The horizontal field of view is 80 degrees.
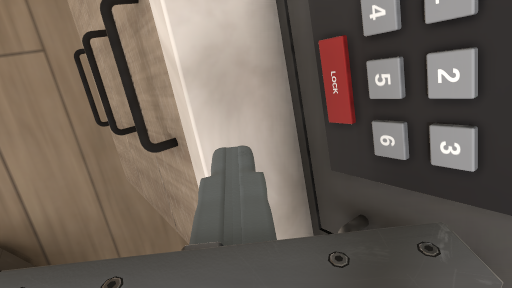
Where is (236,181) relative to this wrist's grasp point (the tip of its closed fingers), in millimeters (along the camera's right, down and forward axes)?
(4, 5, -36)

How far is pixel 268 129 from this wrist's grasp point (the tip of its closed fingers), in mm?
144

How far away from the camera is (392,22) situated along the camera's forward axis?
19.6 cm

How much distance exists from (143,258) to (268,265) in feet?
0.10

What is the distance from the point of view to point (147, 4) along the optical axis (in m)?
0.30

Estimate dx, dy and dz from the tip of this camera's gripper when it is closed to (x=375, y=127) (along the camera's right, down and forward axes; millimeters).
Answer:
(102, -23, 68)

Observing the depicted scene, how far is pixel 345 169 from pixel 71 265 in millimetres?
240

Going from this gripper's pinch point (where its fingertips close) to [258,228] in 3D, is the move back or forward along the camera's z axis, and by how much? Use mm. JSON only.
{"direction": "back", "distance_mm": 65}

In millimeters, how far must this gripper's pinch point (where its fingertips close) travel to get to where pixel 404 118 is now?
131

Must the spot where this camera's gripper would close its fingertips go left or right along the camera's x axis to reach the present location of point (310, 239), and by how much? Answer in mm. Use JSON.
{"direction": "right", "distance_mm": 25}

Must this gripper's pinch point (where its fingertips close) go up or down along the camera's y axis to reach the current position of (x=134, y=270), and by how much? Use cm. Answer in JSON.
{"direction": "down", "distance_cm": 1.9}

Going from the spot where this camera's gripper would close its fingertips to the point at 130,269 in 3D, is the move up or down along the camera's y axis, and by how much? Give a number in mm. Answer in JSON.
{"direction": "down", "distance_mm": 19}

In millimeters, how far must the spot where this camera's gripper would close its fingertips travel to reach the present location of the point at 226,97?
122

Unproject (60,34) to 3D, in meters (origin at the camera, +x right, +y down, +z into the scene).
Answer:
(-0.527, -0.295, 0.822)

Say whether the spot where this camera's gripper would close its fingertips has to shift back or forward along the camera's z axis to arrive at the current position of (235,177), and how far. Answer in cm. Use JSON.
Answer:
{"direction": "back", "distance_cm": 3.3}

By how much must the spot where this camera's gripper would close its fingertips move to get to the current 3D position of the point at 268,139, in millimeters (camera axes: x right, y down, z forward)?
(24, -15, 141)

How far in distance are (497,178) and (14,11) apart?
1011mm

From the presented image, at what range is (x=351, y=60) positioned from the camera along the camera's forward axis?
9.31 inches

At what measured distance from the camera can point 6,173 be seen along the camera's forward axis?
794 mm

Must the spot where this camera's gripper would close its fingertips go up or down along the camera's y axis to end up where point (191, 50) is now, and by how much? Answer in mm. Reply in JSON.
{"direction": "up", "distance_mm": 87}
